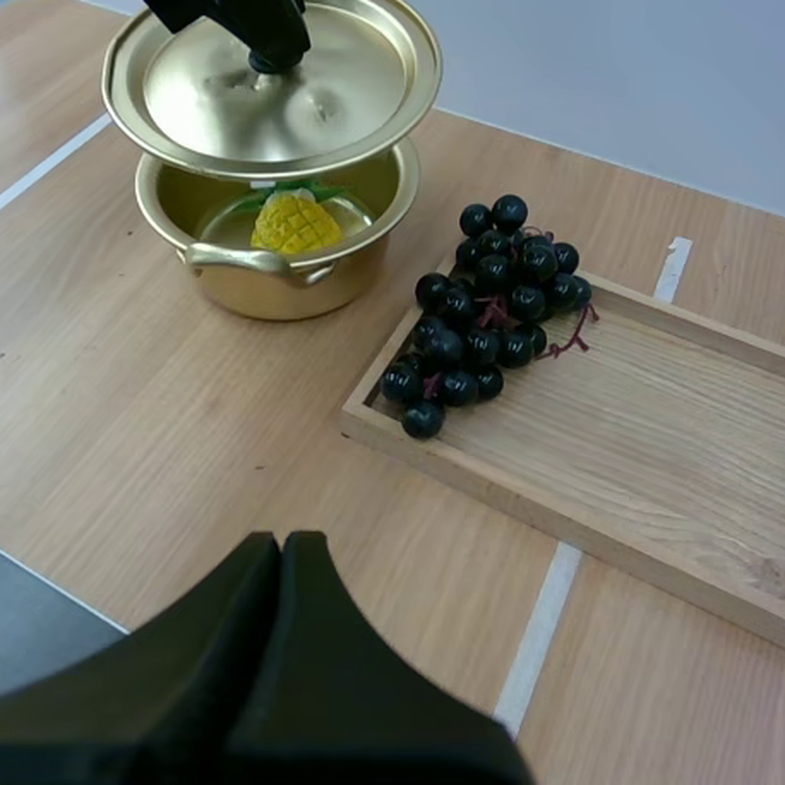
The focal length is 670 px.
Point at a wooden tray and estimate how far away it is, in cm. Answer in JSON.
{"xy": [707, 458], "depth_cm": 34.8}
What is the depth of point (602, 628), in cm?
30.5
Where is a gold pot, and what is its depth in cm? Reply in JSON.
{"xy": [264, 292], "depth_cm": 37.5}
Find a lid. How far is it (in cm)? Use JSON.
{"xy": [185, 95], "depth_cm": 33.0}
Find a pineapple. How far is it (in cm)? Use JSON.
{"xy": [295, 223], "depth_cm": 37.8}
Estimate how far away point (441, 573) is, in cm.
32.0
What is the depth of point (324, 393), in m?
0.382
